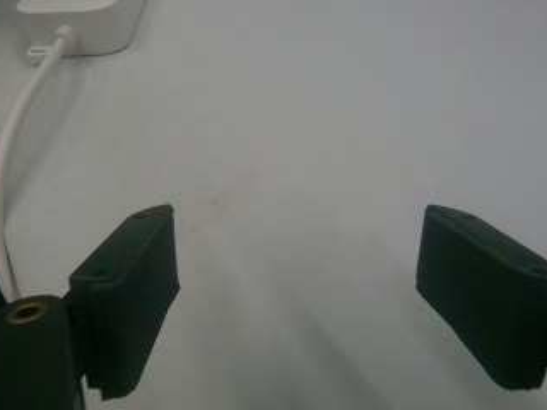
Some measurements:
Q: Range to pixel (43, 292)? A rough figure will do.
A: 0.14m
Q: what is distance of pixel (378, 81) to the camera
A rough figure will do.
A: 0.24m
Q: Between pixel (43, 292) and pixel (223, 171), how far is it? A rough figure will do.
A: 0.09m
